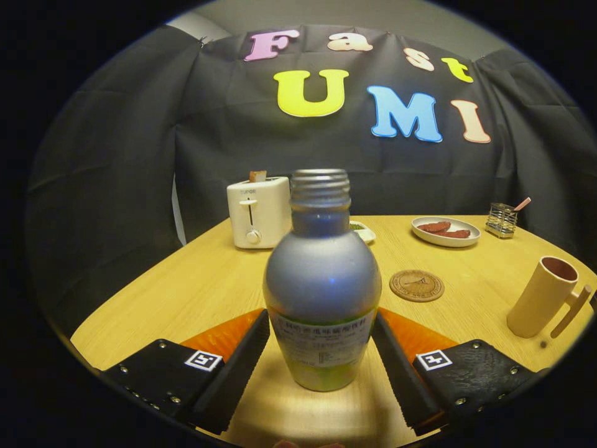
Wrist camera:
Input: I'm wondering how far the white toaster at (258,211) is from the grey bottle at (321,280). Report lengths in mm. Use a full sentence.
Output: The estimated distance from the white toaster at (258,211) to the grey bottle at (321,280) is 334 mm.
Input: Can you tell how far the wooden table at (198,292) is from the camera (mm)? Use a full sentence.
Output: The picture puts the wooden table at (198,292) at a depth of 262 mm.
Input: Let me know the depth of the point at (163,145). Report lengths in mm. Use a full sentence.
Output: The distance between the lens and the point at (163,145) is 624 mm.
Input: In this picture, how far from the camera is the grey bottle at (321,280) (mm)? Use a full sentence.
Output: The grey bottle at (321,280) has a depth from the camera of 84 mm.
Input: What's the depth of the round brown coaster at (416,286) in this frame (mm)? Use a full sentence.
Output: From where the picture was taken, the round brown coaster at (416,286) is about 239 mm away.
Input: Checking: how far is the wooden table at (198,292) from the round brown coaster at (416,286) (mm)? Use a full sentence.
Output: The 3D distance between the wooden table at (198,292) and the round brown coaster at (416,286) comes to 318 mm.
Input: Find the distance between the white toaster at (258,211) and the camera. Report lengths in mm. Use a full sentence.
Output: Measured from the camera, the white toaster at (258,211) is 400 mm away.
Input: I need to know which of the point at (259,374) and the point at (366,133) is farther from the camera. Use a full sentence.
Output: Between the point at (259,374) and the point at (366,133), the greater distance from the camera belongs to the point at (366,133).
